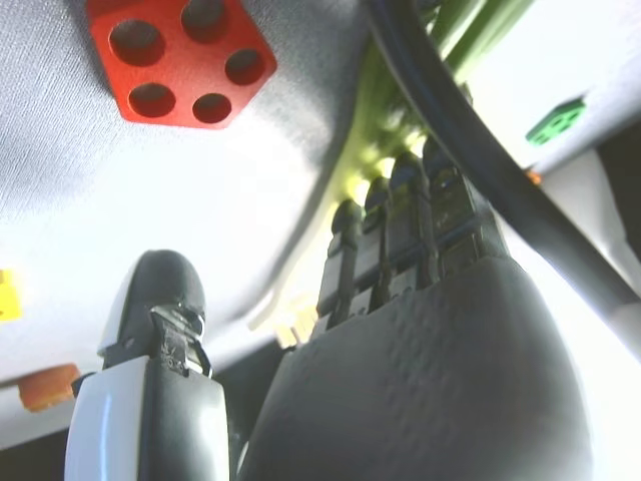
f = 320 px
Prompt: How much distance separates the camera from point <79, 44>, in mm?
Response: About 96 mm.

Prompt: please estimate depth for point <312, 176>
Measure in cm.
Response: About 20.9 cm.

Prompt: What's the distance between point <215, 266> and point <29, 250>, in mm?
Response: About 111 mm.

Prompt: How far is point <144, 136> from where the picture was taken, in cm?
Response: About 13.3 cm.

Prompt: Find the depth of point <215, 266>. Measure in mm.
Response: About 249 mm.

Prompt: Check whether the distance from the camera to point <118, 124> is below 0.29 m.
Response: Yes.

